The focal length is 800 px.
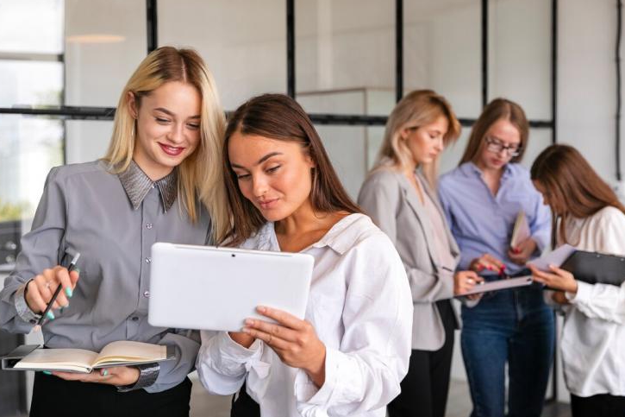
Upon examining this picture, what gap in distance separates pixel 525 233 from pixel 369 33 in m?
1.25

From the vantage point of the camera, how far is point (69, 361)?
1.64 metres

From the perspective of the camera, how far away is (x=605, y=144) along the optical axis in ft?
15.7

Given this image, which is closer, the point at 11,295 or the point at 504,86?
the point at 11,295

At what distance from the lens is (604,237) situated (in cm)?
290

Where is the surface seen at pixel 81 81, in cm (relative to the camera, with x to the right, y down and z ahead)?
(-81, -45, 280)

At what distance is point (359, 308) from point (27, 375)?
1.59m

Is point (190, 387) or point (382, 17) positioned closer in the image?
point (190, 387)

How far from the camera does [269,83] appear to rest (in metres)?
3.40

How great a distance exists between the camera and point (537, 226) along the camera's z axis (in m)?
3.58

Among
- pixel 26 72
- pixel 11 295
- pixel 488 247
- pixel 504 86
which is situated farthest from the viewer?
pixel 504 86

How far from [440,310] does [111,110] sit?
1451 mm

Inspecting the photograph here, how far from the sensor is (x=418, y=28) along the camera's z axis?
4199 mm

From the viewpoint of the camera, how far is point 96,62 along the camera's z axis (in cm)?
283

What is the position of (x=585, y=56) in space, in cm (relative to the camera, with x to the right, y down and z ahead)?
(167, -93, 488)

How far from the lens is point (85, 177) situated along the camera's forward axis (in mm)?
1874

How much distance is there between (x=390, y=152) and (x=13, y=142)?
138 centimetres

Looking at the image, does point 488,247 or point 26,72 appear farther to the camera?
point 488,247

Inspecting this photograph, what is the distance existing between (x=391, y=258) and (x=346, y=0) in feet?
8.02

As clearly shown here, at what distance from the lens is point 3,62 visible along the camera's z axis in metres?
2.63

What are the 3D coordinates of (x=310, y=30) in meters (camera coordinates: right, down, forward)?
(-0.01, -0.80, 3.60)

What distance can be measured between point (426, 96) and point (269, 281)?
1.84 m

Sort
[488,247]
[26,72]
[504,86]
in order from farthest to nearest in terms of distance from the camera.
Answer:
1. [504,86]
2. [488,247]
3. [26,72]
